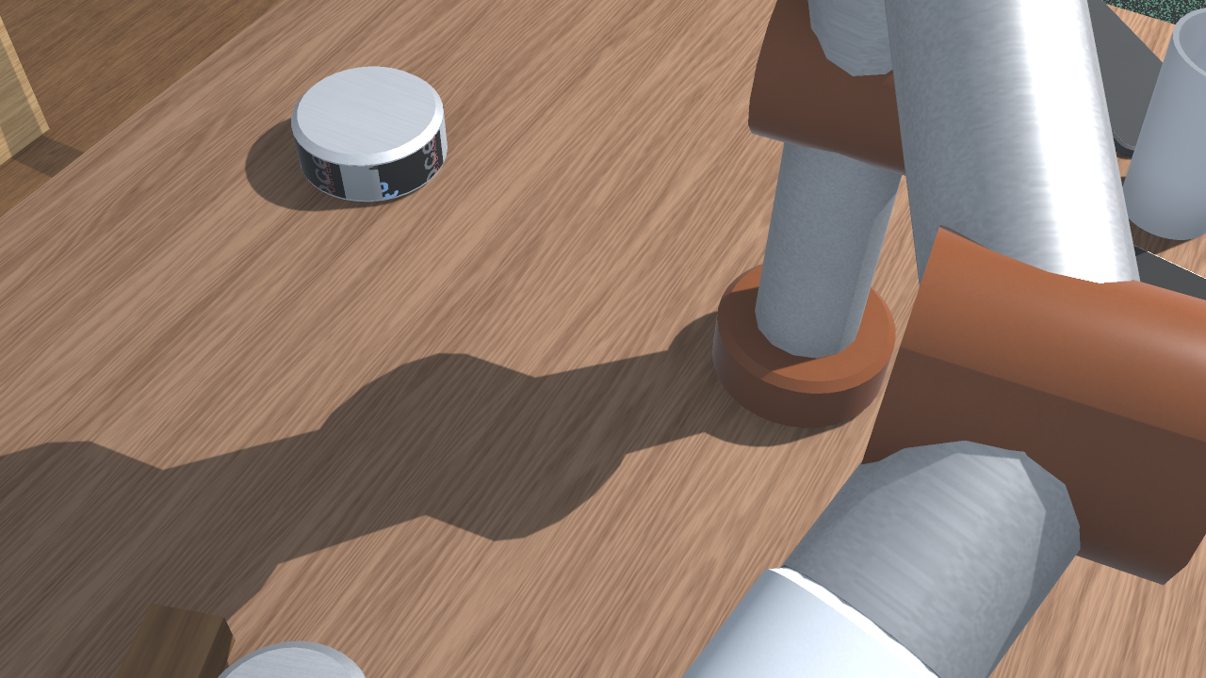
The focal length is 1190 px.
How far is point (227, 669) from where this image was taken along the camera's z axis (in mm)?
351

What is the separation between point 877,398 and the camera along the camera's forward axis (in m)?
0.586

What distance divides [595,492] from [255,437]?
0.164m

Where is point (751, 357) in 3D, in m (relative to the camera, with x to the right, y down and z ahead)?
(0.069, 0.009, 0.556)

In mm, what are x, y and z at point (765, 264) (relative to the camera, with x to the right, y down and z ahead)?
(74, -34, 543)

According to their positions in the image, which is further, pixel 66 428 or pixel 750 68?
pixel 750 68

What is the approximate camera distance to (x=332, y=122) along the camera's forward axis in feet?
2.159

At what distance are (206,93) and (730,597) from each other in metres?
0.450

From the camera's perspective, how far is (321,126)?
0.656 m

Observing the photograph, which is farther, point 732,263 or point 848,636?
point 732,263

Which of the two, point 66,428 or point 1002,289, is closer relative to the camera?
point 1002,289

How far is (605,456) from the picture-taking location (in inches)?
22.08

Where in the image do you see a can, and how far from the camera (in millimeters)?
(369, 134), 653 millimeters

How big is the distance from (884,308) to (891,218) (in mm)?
108

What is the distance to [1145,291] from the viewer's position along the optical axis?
0.267 meters

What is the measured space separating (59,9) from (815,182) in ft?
6.939

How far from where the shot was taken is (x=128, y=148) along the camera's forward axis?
0.694m

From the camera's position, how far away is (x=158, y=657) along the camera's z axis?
470 millimetres
